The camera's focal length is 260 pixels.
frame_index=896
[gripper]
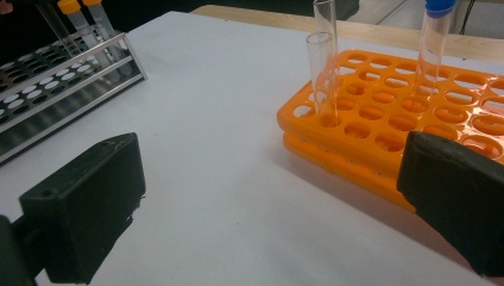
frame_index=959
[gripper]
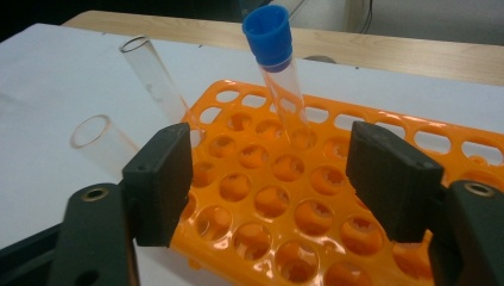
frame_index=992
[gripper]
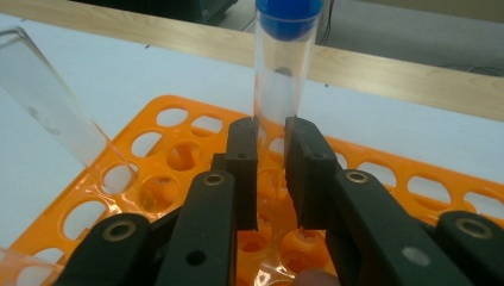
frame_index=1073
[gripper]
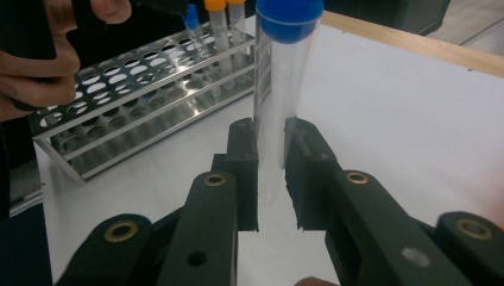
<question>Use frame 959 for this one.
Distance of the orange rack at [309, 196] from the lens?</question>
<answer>I'd estimate 13.2 cm.</answer>
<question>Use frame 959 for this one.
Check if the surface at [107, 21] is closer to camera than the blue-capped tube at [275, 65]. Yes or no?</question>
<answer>no</answer>
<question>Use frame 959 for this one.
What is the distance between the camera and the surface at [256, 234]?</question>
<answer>12.6 cm or so.</answer>
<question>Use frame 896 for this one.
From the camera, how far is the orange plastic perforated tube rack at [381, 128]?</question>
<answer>It's roughly 18.1 cm from the lens.</answer>
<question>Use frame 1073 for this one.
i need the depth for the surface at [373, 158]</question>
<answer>It's roughly 24.9 cm from the lens.</answer>
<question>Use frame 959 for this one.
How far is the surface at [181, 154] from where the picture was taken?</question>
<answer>Depth: 8.7 cm.</answer>
